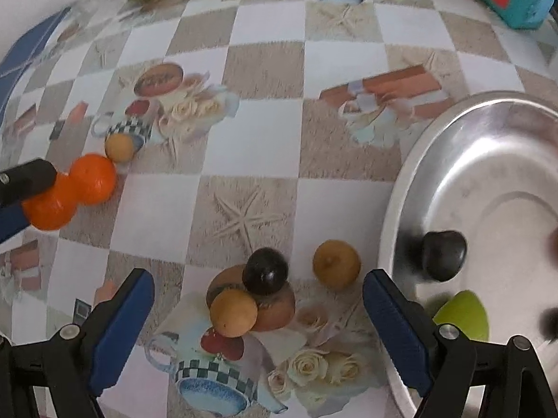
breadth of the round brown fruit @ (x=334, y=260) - 26 mm.
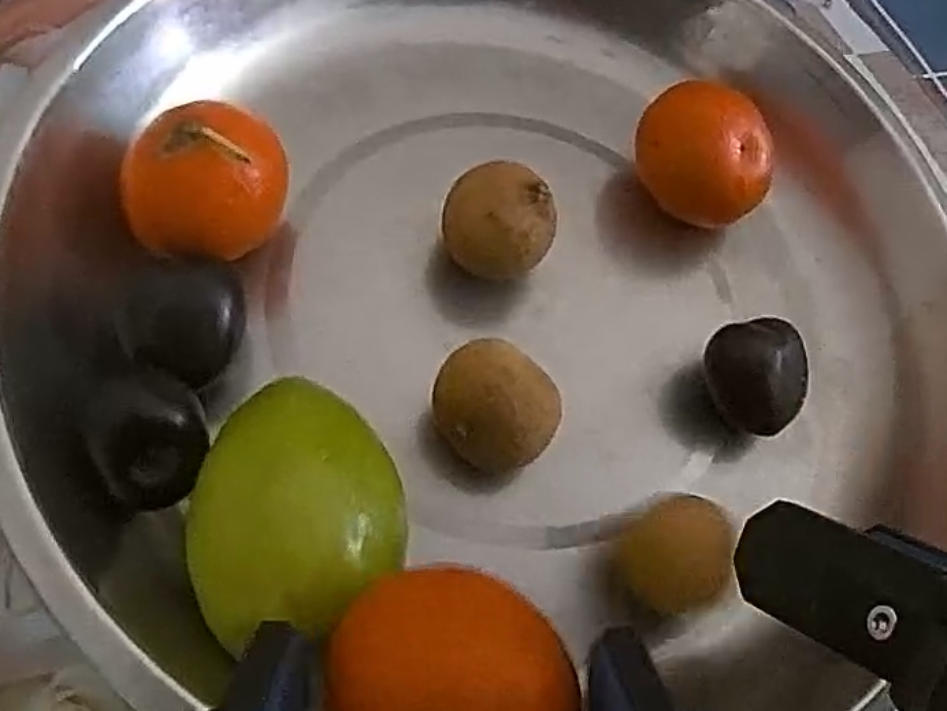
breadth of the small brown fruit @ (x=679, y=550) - 25 mm.
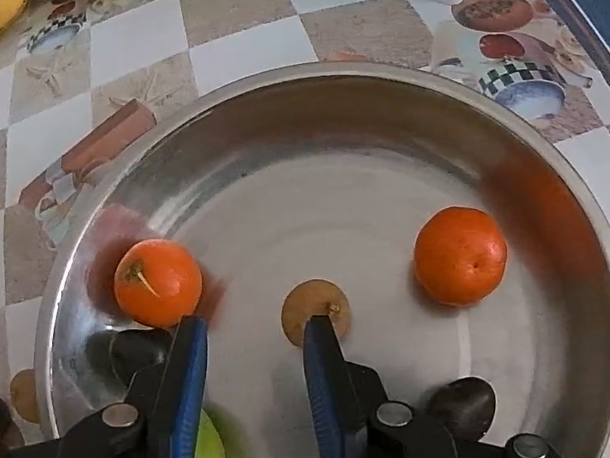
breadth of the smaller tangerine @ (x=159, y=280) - 36 mm.
